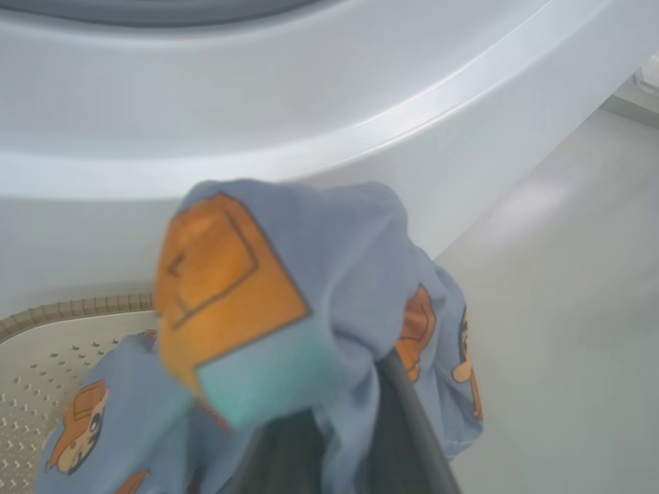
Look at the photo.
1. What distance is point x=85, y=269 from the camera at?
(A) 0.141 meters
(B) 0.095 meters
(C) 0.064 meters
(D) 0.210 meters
D
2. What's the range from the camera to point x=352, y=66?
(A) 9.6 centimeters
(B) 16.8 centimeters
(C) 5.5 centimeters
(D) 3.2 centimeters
B
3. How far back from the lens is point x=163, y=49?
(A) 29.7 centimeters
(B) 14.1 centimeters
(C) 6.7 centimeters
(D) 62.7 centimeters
B
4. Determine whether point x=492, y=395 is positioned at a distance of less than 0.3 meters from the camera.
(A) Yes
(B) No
B
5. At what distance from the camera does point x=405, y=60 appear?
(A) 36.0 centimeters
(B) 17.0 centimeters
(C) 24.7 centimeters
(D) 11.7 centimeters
B
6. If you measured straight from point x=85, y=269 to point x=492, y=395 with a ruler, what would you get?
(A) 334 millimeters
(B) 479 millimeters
B
